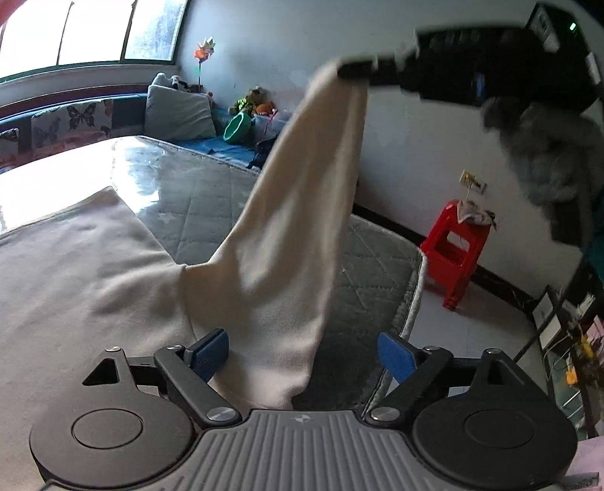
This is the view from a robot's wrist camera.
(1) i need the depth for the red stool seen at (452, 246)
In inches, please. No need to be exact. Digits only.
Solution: 56
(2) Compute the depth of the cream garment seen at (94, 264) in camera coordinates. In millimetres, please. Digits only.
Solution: 181
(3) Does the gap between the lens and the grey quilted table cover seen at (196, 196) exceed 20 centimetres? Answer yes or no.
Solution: yes
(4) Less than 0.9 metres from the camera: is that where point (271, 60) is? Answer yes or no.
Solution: no
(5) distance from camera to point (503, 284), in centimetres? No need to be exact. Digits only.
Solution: 163
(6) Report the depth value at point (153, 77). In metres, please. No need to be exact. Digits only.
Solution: 2.08
